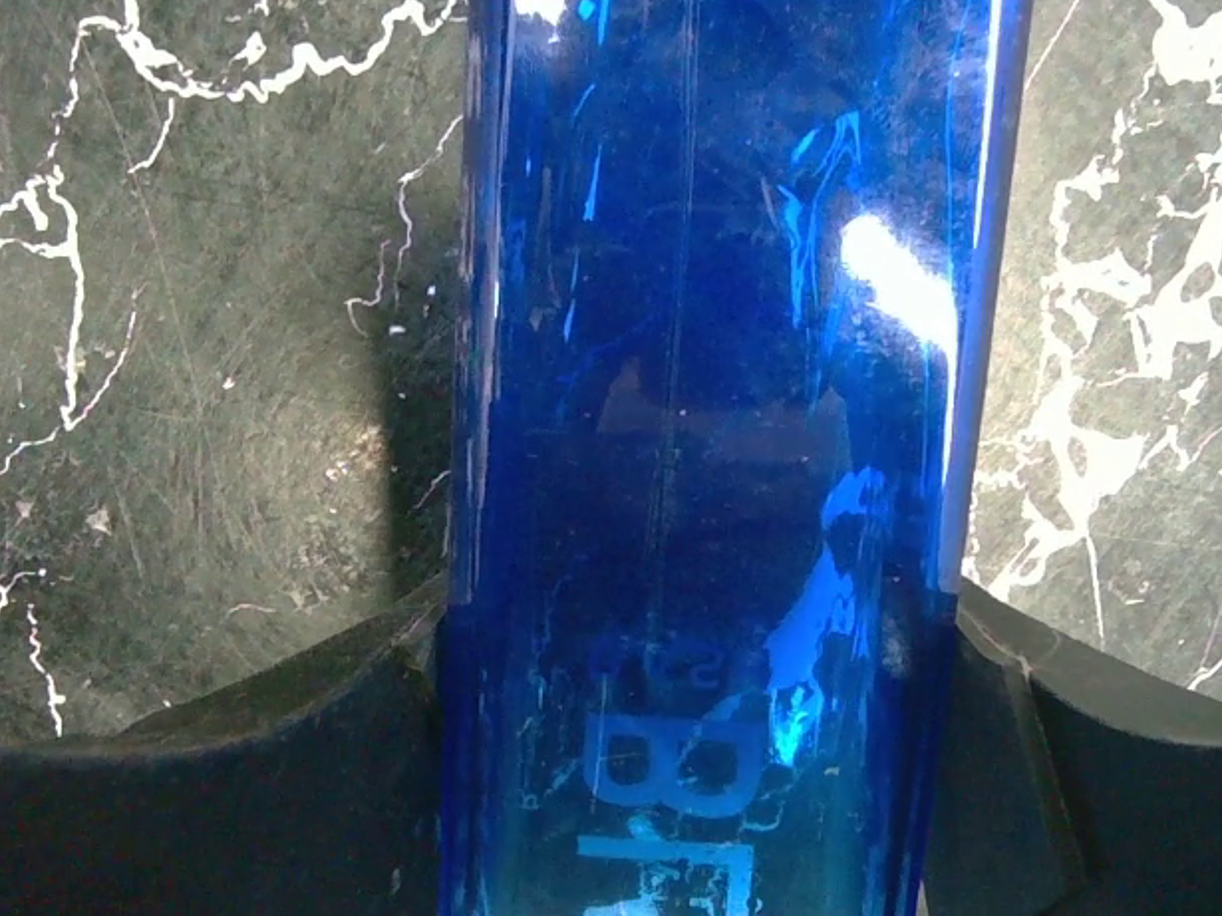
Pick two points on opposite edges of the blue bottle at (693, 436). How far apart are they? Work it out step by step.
Actual size ≈ 6.1 cm
Edges: (458, 425), (972, 450)
Size in pixels = sqrt((972 - 458)^2 + (450 - 425)^2) = 515 px
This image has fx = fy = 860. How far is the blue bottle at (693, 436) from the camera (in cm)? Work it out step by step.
Distance = focal length * actual size / size in pixels = 860 * 6.1 / 515 = 10.2 cm
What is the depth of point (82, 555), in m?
0.148
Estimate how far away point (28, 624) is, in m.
0.149
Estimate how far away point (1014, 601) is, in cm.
18.5
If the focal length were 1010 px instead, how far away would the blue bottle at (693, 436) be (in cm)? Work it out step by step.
Distance = focal length * actual size / size in pixels = 1010 * 6.1 / 515 = 12.0 cm
